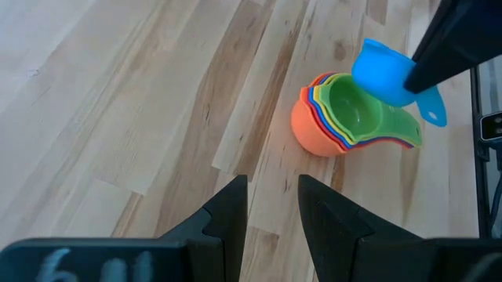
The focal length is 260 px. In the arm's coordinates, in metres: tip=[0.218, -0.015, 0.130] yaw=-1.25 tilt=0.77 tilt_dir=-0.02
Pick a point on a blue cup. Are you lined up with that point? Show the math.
Blue cup: pixel (382, 66)
Spot straight below the gripper: (218, 216)
Gap right in the image ~ 0.093 m
Gap up in the image ~ 0.097 m
Image right, in the arm's axes = (cos(yaw), sin(yaw)) = (cos(-1.25), sin(-1.25)) = (0.315, -0.949)
Image up, in the arm's axes = (-sin(yaw), cos(yaw)) = (0.949, 0.315)
Move = gap right * image right + gap up * image up = 0.093 * (0.315, -0.949) + 0.097 * (0.949, 0.315) = (0.121, -0.058) m
Goal = tip + move = (0.218, -0.015) + (0.121, -0.058) = (0.339, -0.073) m
Distance to move = sqrt(0.121**2 + (-0.058)**2) = 0.134 m
Lined up (within 0.02 m)? 0.134 >= 0.02, so no
